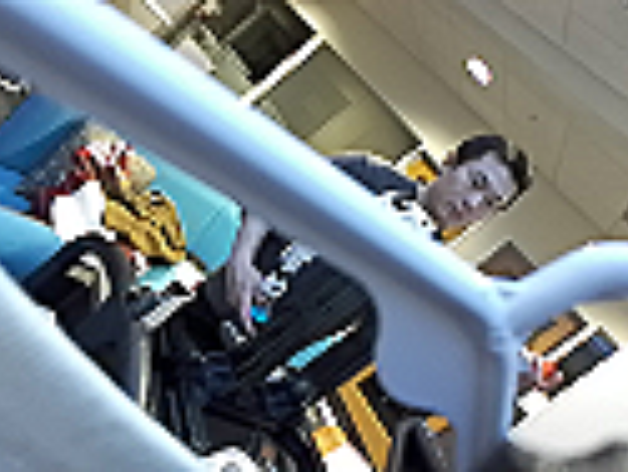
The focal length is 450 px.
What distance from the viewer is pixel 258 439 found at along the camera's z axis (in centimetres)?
96.7

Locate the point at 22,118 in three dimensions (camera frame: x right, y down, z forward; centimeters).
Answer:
(-90.1, -36.6, 148.3)

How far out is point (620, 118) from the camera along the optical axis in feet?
7.160

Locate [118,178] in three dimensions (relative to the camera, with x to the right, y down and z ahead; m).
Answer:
(-0.614, -0.182, 1.480)

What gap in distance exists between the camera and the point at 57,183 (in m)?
1.446

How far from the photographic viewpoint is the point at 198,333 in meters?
1.039

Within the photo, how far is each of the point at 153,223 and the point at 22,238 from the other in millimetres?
772

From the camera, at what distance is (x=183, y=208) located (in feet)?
6.562

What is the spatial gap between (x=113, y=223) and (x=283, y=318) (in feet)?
2.590

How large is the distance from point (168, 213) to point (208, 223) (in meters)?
0.447

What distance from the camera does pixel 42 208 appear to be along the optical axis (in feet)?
4.694

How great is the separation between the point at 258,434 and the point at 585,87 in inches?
93.48

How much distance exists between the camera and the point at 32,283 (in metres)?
0.799

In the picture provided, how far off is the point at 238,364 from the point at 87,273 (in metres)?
0.337

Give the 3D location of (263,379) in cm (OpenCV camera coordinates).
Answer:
(-10.5, 30.4, 95.8)

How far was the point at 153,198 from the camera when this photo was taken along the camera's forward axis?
5.216ft

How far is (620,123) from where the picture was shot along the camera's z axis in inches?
85.67
